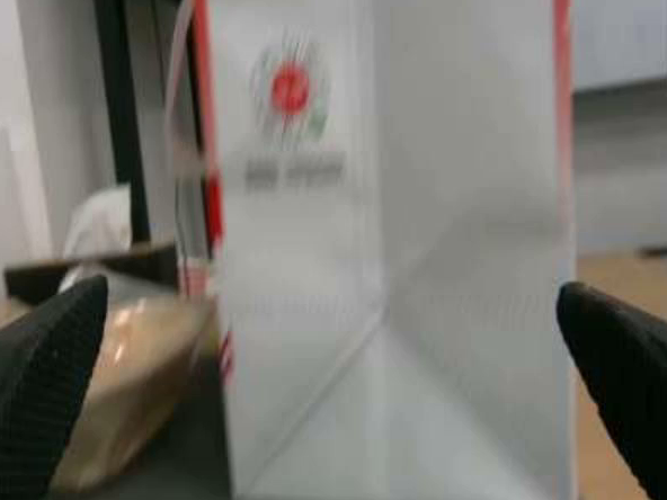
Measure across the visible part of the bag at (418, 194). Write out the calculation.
True size: about 19.0 cm
Opposite edges: (214, 197), (569, 192)
Size in pixels = sqrt((569 - 214)^2 + (197 - 192)^2) = 355 px
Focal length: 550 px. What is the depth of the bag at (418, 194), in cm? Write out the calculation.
Distance = focal length * true size / size in pixels = 550 * 19.0 / 355 = 29.4 cm
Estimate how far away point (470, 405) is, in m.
0.30
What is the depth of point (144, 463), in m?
0.42
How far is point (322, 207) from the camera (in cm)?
31.4
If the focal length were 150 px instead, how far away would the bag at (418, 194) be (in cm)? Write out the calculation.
Distance = focal length * true size / size in pixels = 150 * 19.0 / 355 = 8.0 cm
